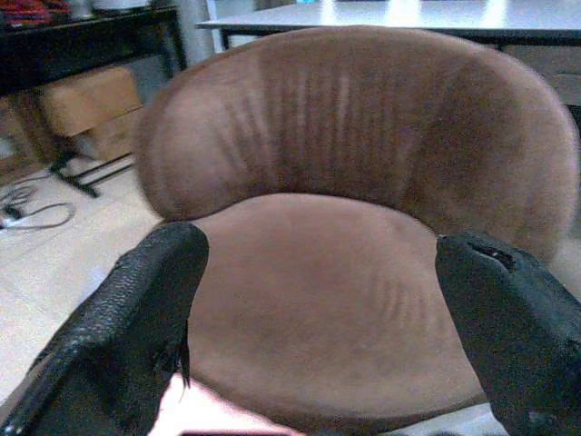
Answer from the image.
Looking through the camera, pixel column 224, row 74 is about 86.8 centimetres away.
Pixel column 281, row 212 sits 85.6 centimetres from the camera.
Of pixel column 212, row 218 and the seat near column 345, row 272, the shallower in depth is the seat near column 345, row 272.
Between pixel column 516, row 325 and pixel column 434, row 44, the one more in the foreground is pixel column 516, row 325.
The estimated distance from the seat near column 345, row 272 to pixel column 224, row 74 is 54.5 centimetres.
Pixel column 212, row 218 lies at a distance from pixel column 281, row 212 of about 16.3 centimetres.
